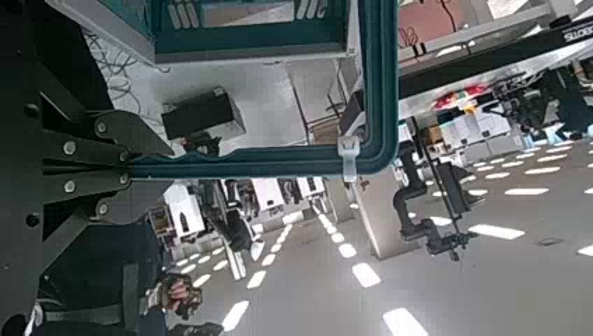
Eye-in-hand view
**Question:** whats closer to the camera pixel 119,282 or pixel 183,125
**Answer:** Pixel 119,282.

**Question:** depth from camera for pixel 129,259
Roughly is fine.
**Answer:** 90 cm.

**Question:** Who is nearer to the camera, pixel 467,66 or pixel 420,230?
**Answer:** Pixel 467,66.

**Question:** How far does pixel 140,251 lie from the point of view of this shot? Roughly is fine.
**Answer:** 94 cm.

